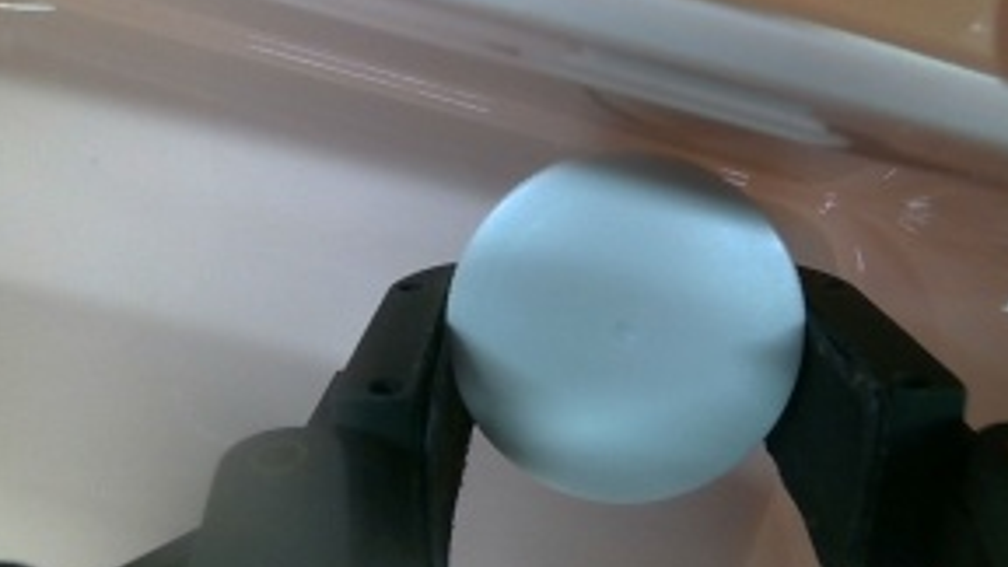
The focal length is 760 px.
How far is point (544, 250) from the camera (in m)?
0.085
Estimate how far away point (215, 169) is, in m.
0.168
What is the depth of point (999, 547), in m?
0.061
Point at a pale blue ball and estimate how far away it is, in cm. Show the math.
Position in the image: (621, 330)
Opposite edges: (451, 297), (796, 373)
Size in the image = √((796 − 451)² + (373 − 297)²) = 353 px
Actual size ≈ 4.0 cm
Depth = focal length × actual size ÷ size in the image = 760 × 4.0 ÷ 353 = 8.6 cm
